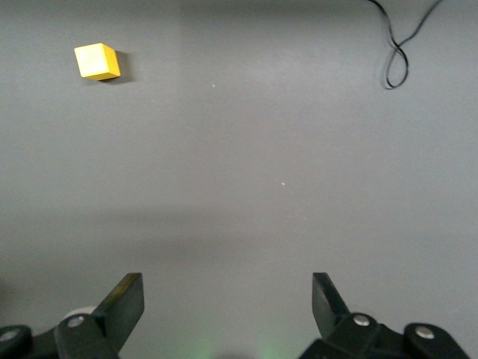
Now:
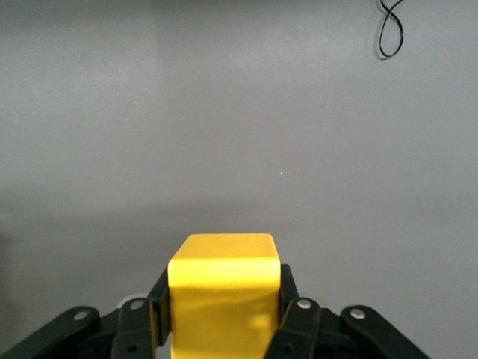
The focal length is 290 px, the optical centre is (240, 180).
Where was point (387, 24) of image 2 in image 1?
[395, 58]
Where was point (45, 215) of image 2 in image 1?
[47, 199]
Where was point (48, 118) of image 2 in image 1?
[64, 105]
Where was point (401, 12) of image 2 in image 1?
[408, 49]
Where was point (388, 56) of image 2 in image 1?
[393, 87]
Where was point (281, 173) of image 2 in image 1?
[282, 183]
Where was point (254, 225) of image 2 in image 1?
[251, 231]
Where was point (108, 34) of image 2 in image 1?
[135, 33]
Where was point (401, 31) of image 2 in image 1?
[407, 65]
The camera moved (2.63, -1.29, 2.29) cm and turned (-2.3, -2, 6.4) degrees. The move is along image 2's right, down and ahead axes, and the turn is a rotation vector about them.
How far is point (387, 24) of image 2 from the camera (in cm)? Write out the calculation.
Match in image 1: (395, 58)
Lens distortion: small
Without the rotation = (395, 58) rotated by (2.3, 2, -6.4) degrees = (396, 24)
Shift in x = 396 − 387 = 9 px, too small to triangulate
Depth by eye ≈ 48.6 cm
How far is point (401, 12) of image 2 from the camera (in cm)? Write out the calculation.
Match in image 1: (408, 49)
Lens distortion: small
Without the rotation = (408, 49) rotated by (2.3, 2, -6.4) degrees = (408, 12)
Shift in x = 408 − 401 = 7 px, too small to triangulate
Depth by eye ≈ 48.1 cm
